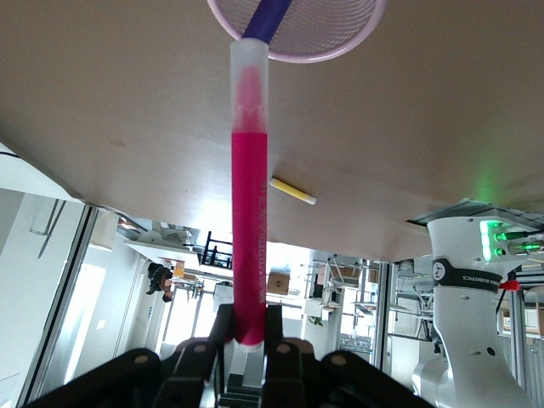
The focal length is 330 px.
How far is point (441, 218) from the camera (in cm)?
70.9
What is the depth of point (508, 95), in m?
0.34
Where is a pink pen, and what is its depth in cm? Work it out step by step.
Pixel: (248, 51)
Endpoints: (249, 38), (249, 350)
Apparent size = 350 - 38 = 312 px
Actual size ≈ 12.7 cm
Depth = focal length · actual size / apparent size = 330 · 12.7 / 312 = 13.4 cm
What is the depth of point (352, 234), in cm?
102.4
